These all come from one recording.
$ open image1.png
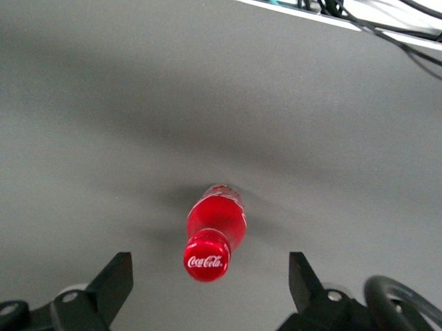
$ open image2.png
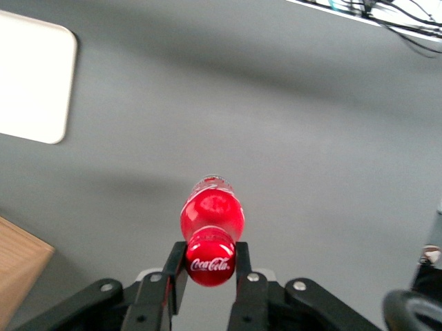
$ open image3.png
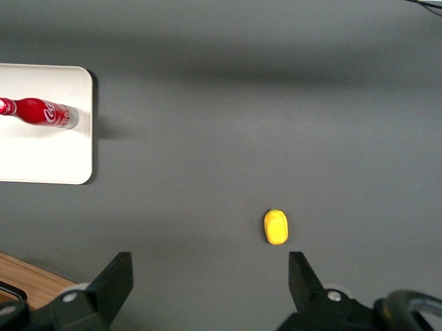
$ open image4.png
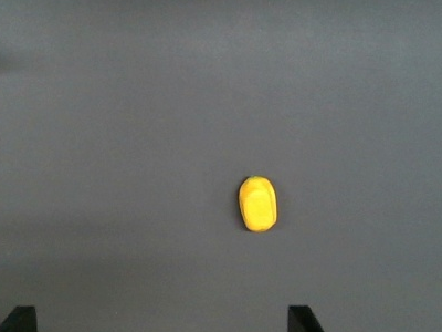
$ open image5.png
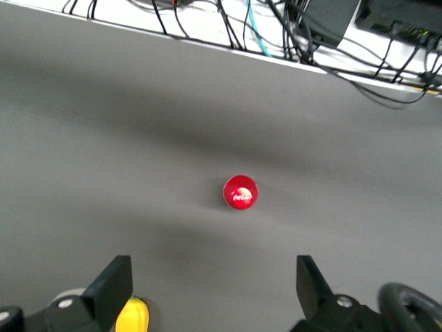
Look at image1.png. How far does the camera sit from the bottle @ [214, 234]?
It's roughly 0.155 m from the lens.

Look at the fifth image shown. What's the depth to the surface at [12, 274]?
Somewhere near 0.523 m.

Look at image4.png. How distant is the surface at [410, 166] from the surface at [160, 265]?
Estimated: 0.397 m.

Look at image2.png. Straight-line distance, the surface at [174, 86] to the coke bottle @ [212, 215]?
About 0.501 m apart.

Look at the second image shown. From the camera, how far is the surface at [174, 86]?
The camera is 0.618 m from the surface at [174, 86].

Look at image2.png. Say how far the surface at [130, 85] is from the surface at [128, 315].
Around 0.609 m, point to point.

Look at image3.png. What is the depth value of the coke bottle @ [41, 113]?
Looks like 0.481 m.

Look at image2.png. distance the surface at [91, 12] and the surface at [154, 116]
0.261 m or so.

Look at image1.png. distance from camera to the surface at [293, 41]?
The depth is 0.315 m.

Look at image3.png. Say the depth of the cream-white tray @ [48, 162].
It's about 0.604 m away.

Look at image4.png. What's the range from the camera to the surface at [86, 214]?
Looks like 0.613 m.

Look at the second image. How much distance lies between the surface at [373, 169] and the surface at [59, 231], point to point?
Somewhere around 0.806 m.

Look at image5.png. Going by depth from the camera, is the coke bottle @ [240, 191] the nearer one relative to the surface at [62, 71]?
yes

